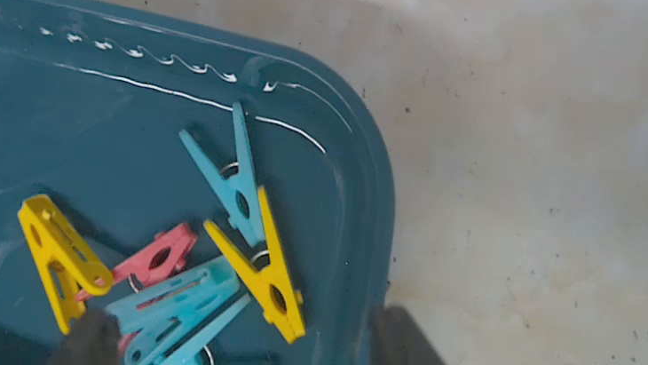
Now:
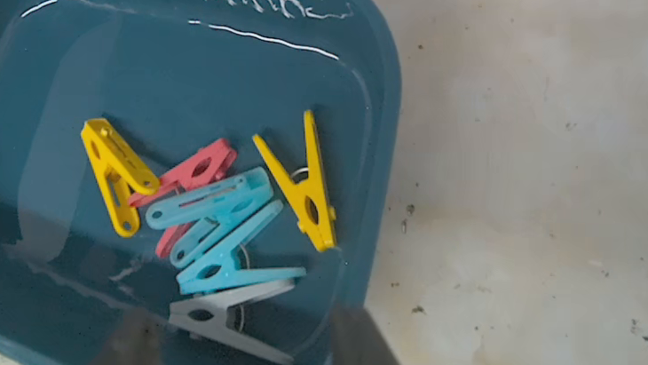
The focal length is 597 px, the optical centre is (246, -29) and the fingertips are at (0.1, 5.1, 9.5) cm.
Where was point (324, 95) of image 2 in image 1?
[297, 169]
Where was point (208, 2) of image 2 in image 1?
[166, 66]
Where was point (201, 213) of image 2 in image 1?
[161, 314]
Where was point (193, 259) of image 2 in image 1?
[151, 363]
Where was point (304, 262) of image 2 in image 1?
[273, 361]
